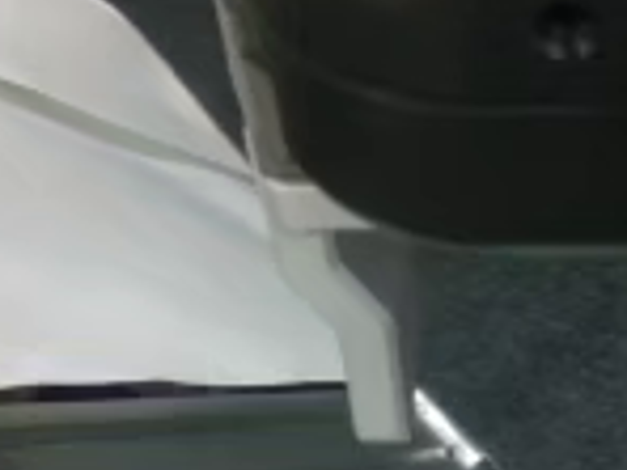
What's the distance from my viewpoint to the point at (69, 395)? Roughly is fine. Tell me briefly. 17 inches.
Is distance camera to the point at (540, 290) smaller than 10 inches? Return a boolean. false
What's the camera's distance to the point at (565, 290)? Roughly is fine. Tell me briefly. Somewhere near 24 inches.
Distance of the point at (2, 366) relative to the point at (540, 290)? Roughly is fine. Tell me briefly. Close to 11 inches.
